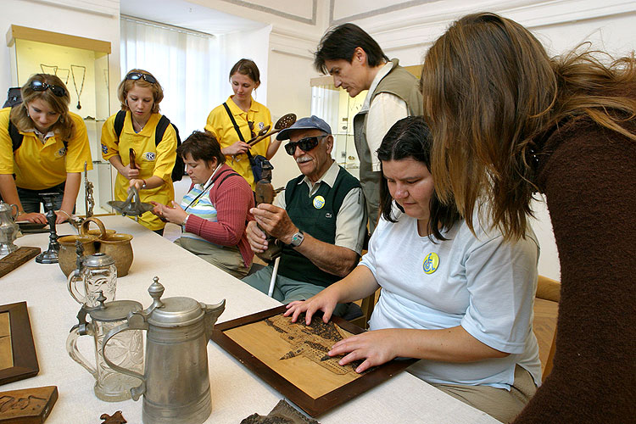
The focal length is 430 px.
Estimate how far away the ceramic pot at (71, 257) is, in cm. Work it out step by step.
Endpoints: (67, 235), (67, 276)
Physical span ≈ 15.5 cm
Span in the image = 276 − 235 = 41 px
Distance from the camera = focal length × physical span / span in the image = 430 × 15.5 / 41 = 162.6 cm
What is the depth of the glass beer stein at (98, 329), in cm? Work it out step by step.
Endpoints: (101, 291), (102, 401)
Physical span ≈ 24.0 cm
Span in the image = √((102 − 101)² + (401 − 291)²) = 110 px
Distance from the camera = focal length × physical span / span in the image = 430 × 24.0 / 110 = 93.8 cm
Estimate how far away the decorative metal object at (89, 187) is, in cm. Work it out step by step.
Endpoints: (86, 163), (88, 218)
Physical span ≈ 28.0 cm
Span in the image = √((88 − 86)² + (218 − 163)²) = 55 px
Distance from the camera = focal length × physical span / span in the image = 430 × 28.0 / 55 = 218.9 cm
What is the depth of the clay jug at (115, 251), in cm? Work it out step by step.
Endpoints: (118, 233), (118, 277)
Physical span ≈ 17.1 cm
Span in the image = 277 − 233 = 44 px
Distance from the camera = focal length × physical span / span in the image = 430 × 17.1 / 44 = 167.1 cm
